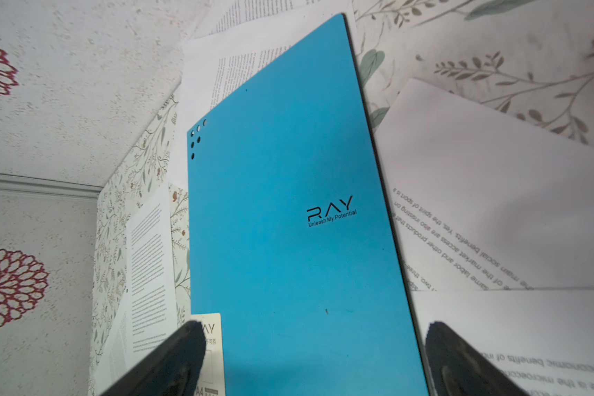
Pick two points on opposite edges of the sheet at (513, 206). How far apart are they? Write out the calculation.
Physical span ≈ 8.3 cm
Edges: (513, 117), (514, 289)
Span in pixels = sqrt((514 - 513)^2 + (289 - 117)^2) = 172 px
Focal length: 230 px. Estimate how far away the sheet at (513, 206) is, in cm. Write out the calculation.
Distance from the camera = focal length * physical span / span in pixels = 230 * 8.3 / 172 = 11.1 cm
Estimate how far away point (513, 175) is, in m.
0.120
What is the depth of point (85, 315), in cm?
63.9
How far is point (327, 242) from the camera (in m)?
0.176
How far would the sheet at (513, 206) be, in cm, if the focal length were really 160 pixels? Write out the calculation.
Distance from the camera = focal length * physical span / span in pixels = 160 * 8.3 / 172 = 7.7 cm
